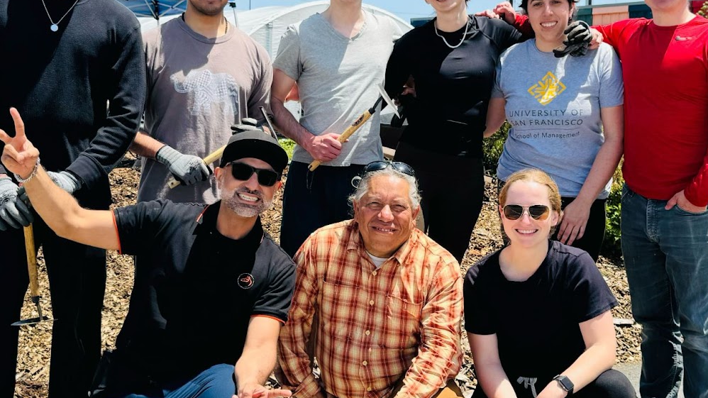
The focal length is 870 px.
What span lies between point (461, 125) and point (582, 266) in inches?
36.9

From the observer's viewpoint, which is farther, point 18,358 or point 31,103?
point 18,358

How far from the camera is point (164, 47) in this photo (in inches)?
149

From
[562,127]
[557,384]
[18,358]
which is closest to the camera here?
[557,384]

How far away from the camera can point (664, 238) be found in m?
3.71

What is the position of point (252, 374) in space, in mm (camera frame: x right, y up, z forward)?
(-351, -605, 3049)

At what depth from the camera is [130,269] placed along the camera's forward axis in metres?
6.27

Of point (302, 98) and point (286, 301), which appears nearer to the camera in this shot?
point (286, 301)

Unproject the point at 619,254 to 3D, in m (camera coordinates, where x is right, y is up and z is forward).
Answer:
(2.16, -0.45, 7.07)

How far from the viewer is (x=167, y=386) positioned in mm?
3155

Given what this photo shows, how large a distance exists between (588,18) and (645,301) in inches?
1288

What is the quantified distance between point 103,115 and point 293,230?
1030mm

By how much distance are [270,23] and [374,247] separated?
13.6 metres

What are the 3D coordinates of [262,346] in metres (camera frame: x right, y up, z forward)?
(-0.33, -0.52, 3.13)

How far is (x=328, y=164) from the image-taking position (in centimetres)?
411

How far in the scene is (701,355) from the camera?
3712 millimetres

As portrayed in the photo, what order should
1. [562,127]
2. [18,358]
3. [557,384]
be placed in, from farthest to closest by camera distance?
[18,358] > [562,127] > [557,384]

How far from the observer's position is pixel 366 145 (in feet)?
13.5

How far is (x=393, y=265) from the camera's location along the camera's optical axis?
3304mm

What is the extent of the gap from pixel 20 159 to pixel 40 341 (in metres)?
2.52

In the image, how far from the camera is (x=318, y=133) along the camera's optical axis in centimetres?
412

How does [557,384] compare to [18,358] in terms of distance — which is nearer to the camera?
[557,384]

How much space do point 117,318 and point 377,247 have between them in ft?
8.85
